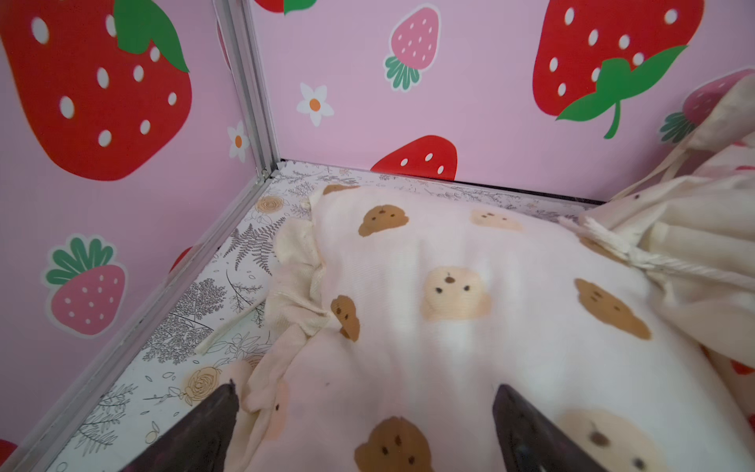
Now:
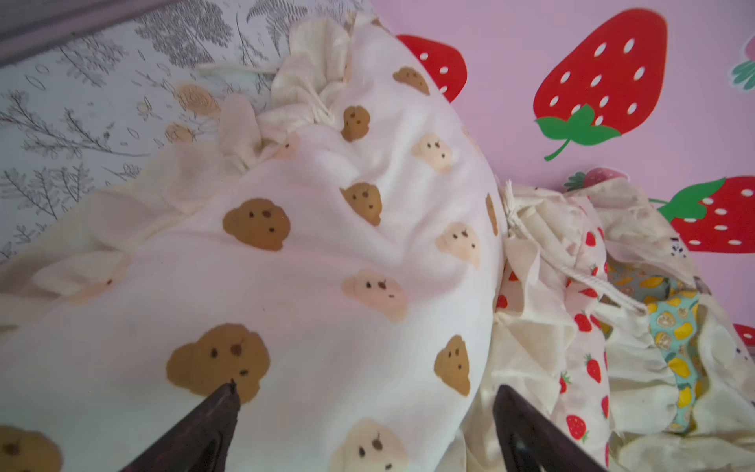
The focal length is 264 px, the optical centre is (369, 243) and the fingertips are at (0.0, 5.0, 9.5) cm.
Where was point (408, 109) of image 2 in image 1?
[390, 263]
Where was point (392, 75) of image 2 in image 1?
[358, 232]
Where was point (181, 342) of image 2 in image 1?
out of view
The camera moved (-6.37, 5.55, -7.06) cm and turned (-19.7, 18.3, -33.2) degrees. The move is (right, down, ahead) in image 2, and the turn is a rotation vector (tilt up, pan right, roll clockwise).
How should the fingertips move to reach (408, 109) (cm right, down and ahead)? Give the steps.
Match in image 1: (390, 263)
Lens distortion: small
Without the rotation = (390, 263) rotated by (19.7, -18.3, 33.2) degrees = (320, 158)
Parallax in x = 320 - 408 = -88 px
Pixels from centre = 320 - 369 = -49 px
Depth = (focal length * move right - pixels from centre * move ahead) / parallax = (264 * (-6.37) - (-49) * (-7.06)) / (-88) = (-1681.68 - 345.94) / (-88) = -2027.62 / (-88) = 23.0 cm
Right of the camera ~ 3.4 cm
Down from the camera ~ -11.0 cm
Offset = (right, down, depth) - fingertips = (3.4, -11.0, 23.0) - (0.0, 5.0, 9.5) = (3.4, -16.0, 13.5) cm
Would closing now pinch that exact spot? no
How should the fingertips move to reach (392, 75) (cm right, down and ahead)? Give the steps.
Match in image 1: (358, 232)
Lens distortion: small
Without the rotation = (358, 232) rotated by (19.7, -18.3, 33.2) degrees = (307, 105)
Parallax in x = 307 - 392 = -85 px
Pixels from centre = 307 - 369 = -62 px
Depth = (focal length * move right - pixels from centre * move ahead) / parallax = (264 * (-6.37) - (-62) * (-7.06)) / (-85) = (-1681.68 - 437.72) / (-85) = -2119.4 / (-85) = 24.9 cm
Right of the camera ~ 2.2 cm
Down from the camera ~ -14.9 cm
Offset = (right, down, depth) - fingertips = (2.2, -14.9, 24.9) - (0.0, 5.0, 9.5) = (2.2, -19.9, 15.4) cm
Would closing now pinch that exact spot? no
